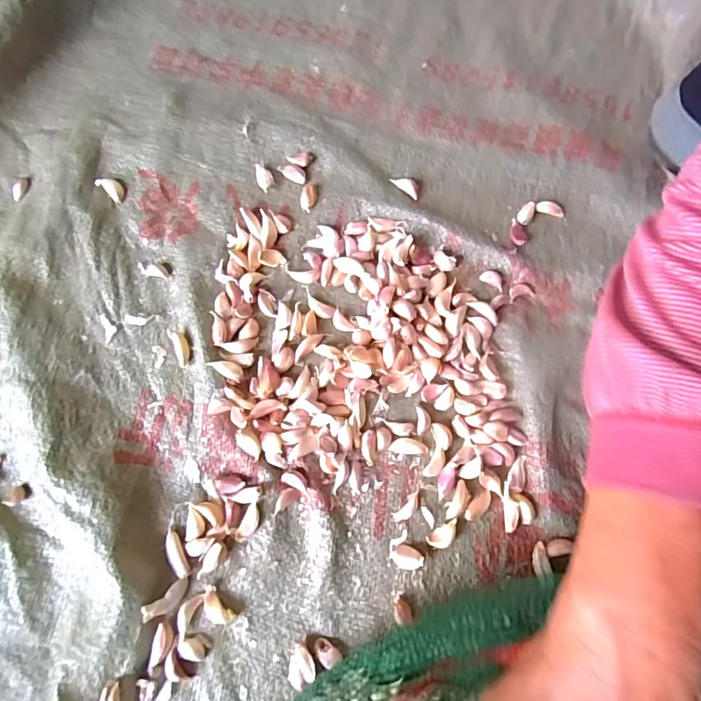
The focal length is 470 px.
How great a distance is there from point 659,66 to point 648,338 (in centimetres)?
36.8

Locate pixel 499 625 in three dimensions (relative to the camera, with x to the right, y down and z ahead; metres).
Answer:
(0.090, 0.165, 0.281)

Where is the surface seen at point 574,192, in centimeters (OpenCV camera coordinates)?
(19.6, -13.9, 41.2)

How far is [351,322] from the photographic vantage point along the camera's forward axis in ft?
1.242

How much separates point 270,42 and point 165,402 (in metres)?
0.345

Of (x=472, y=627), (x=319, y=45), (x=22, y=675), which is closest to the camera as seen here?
(x=472, y=627)

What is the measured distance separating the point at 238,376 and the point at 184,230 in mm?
137

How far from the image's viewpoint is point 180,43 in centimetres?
43.6

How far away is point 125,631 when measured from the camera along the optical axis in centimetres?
30.8

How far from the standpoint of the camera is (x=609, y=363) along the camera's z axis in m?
0.232

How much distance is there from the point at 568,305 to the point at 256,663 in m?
0.358

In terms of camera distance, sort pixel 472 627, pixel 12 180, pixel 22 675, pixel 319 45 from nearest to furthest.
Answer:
pixel 472 627 < pixel 22 675 < pixel 12 180 < pixel 319 45

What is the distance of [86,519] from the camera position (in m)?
0.319

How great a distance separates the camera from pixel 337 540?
33.7 centimetres

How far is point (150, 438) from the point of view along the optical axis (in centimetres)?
35.5

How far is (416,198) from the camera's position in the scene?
0.404 metres

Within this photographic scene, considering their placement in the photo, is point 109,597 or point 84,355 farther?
point 84,355

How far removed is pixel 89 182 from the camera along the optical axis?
39.1 centimetres

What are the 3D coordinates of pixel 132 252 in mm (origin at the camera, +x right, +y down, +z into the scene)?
(-181, -81, 390)

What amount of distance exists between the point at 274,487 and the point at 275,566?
0.179 feet

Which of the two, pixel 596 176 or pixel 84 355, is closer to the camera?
pixel 84 355

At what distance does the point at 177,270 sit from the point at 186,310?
0.037 metres

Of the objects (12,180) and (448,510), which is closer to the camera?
(448,510)
